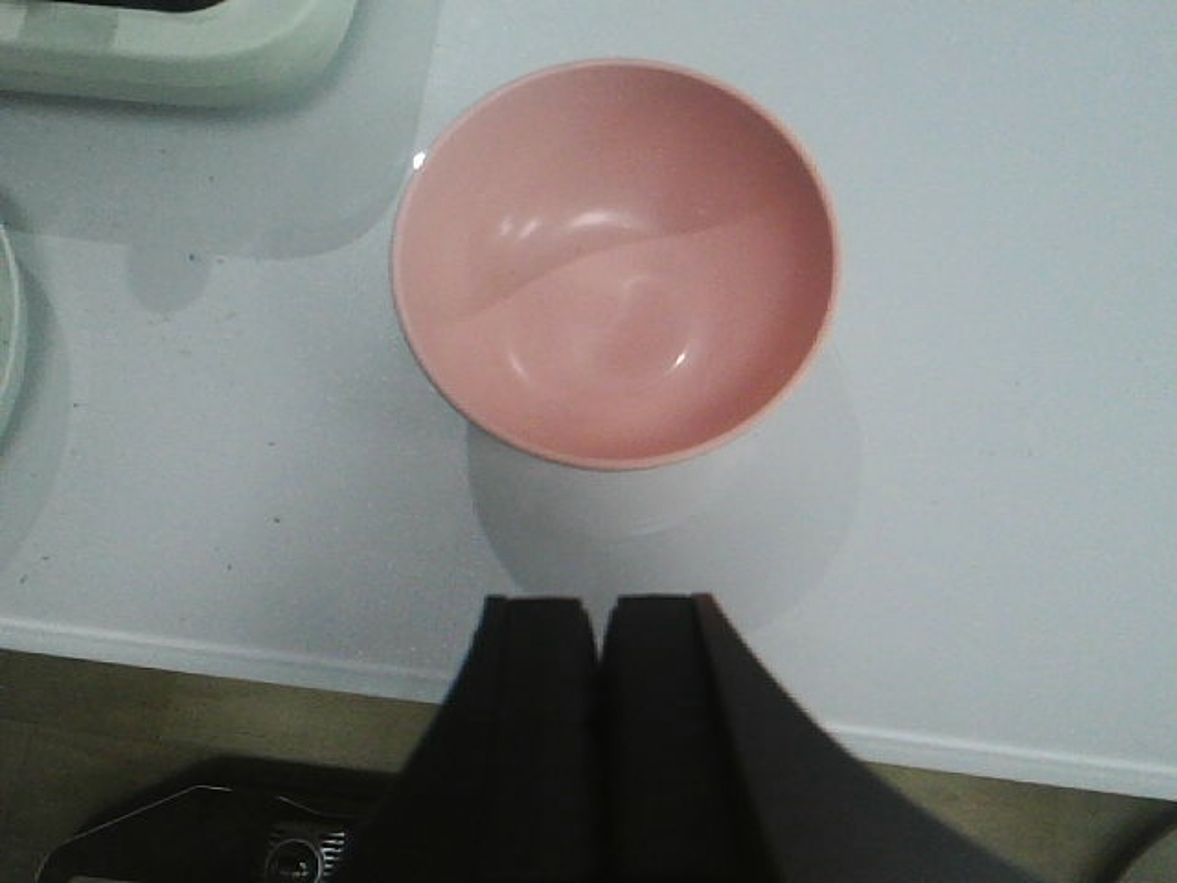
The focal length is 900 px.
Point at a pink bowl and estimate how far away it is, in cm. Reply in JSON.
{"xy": [615, 249], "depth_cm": 32.6}
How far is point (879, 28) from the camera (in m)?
0.362
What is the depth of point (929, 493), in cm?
30.9
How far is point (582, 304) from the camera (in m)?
0.323
